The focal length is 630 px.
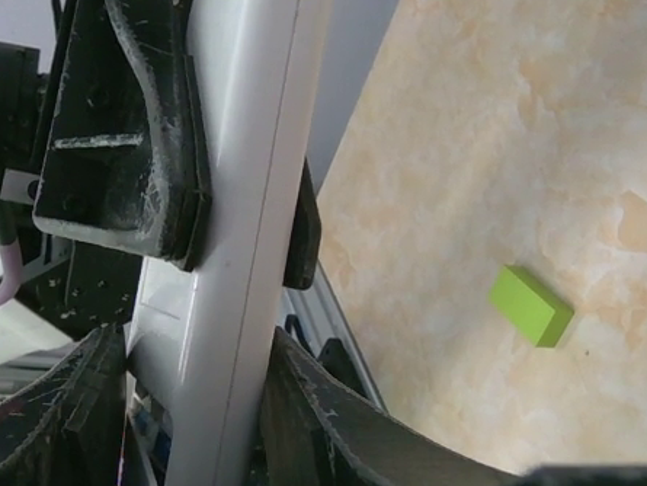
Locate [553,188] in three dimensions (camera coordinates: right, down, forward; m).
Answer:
(0.132, -0.032, 0.399)

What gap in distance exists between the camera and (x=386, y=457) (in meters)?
0.08

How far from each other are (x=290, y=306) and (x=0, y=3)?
16.43 inches

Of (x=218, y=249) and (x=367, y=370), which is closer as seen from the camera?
(x=218, y=249)

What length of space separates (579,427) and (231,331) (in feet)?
1.00

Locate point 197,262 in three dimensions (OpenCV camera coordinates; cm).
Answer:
(-2.2, 0.3, 10.9)

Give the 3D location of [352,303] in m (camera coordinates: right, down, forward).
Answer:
(0.024, 0.056, 0.593)

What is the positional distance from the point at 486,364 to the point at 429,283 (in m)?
0.08

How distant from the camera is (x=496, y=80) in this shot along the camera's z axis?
454 millimetres

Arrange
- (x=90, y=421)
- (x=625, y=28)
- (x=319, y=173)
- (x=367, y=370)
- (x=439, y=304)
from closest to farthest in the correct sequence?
(x=90, y=421)
(x=625, y=28)
(x=439, y=304)
(x=367, y=370)
(x=319, y=173)

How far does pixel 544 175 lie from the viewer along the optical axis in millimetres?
406

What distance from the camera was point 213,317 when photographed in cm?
10.9

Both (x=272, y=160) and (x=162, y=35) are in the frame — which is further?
(x=162, y=35)

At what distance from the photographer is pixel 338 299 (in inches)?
24.46

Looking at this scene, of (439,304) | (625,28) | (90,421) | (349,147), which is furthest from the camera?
(349,147)

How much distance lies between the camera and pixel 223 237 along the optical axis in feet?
0.35

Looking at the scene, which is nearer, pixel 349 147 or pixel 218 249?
pixel 218 249

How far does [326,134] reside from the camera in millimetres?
711

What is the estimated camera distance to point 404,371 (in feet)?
1.67

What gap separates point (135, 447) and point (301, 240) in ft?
0.17

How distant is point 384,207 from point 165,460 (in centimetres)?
46.7

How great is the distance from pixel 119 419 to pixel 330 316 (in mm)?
501

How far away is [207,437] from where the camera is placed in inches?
4.33
